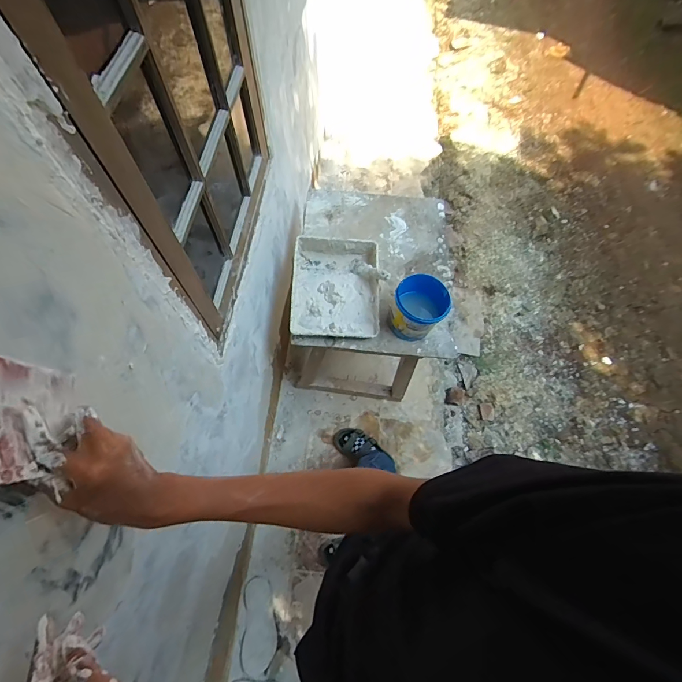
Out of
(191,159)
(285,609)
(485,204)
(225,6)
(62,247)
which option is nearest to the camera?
(62,247)

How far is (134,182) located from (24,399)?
298 millimetres

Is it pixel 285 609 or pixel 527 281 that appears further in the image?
pixel 527 281

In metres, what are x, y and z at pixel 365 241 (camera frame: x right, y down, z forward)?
(0.086, -0.347, 1.277)

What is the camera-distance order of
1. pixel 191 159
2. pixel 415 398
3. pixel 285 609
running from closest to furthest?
pixel 191 159 → pixel 285 609 → pixel 415 398

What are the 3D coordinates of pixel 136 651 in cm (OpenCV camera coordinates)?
(-33.6, 50.8, 59.7)

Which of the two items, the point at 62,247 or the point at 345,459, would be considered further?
the point at 345,459

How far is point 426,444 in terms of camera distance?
1573 mm

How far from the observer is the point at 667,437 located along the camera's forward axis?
1823mm

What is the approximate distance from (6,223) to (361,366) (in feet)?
4.68

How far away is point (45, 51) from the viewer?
0.33m

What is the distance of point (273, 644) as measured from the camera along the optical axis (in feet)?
4.18

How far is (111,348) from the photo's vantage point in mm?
455

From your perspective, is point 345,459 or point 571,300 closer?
point 345,459

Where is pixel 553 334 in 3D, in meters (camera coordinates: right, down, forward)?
(1.179, -0.034, 2.025)

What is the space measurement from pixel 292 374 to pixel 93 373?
48.50 inches

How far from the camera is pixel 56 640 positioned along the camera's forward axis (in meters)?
0.33

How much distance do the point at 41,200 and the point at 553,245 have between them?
2632mm

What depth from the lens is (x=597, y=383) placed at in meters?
1.96

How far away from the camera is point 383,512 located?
395mm

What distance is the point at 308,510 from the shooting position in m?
0.40

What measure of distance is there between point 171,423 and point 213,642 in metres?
0.81

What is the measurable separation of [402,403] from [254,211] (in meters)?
1.02
